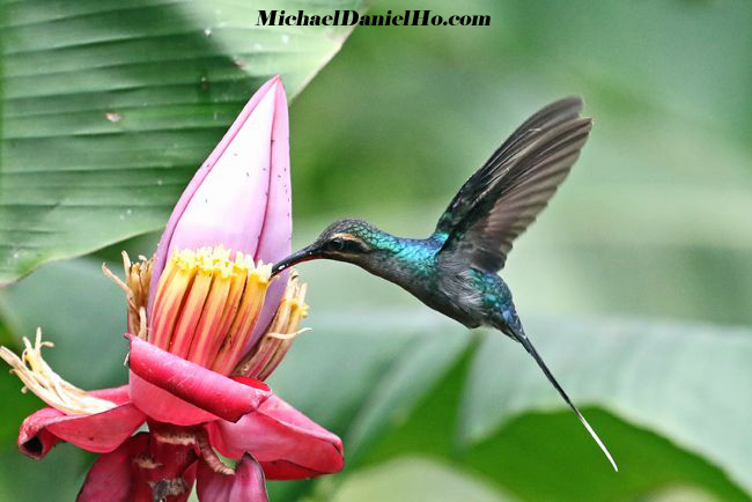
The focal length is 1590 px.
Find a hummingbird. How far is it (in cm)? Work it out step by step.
Location: (473, 233)
Endpoints: (404, 288), (591, 125)
Size in pixels = √((591 − 404)² + (288 − 125)²) = 248 px
Physical size ≈ 6.8 cm
Distance = focal length × physical size / size in pixels = 1590 × 6.8 / 248 = 43.6 cm
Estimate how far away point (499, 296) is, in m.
0.456
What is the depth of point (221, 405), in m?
0.360
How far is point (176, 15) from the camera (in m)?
0.416
